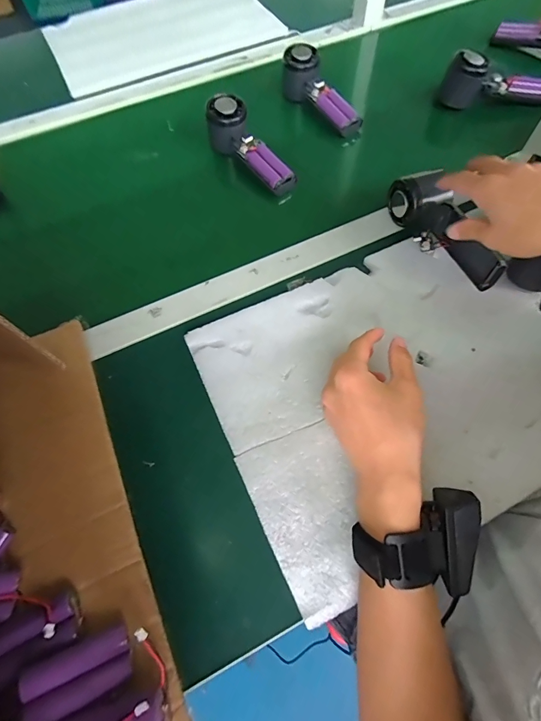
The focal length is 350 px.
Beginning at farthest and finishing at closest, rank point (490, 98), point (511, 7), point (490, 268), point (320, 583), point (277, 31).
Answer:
point (511, 7), point (277, 31), point (490, 98), point (490, 268), point (320, 583)

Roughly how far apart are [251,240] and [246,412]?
380 millimetres

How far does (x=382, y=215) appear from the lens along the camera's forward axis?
445 mm

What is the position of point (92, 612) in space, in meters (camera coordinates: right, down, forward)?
(-0.135, 0.192, 0.270)

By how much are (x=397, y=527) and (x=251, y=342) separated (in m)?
0.21

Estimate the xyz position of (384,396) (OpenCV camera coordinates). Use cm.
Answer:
(8.6, 2.7, 26.8)

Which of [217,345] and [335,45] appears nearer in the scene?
[217,345]

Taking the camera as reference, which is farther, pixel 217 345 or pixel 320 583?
pixel 217 345

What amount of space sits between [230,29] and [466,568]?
899 millimetres

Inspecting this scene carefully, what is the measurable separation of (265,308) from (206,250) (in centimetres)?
30.1

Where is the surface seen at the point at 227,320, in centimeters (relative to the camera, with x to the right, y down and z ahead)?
(-4.6, -4.2, 37.8)

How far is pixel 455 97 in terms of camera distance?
0.53 m

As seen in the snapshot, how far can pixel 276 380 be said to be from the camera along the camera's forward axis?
0.35 metres

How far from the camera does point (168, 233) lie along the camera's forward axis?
60.8 cm

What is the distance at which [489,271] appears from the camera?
36.1 cm

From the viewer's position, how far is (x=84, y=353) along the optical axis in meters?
0.38

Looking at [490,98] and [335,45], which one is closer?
[490,98]

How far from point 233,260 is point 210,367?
0.34m

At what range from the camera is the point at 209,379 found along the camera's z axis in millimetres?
352

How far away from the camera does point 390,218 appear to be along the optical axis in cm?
44.0

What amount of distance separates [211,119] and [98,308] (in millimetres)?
346

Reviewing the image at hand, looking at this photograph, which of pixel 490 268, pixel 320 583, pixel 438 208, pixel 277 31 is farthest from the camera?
pixel 277 31

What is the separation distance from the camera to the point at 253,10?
683 millimetres
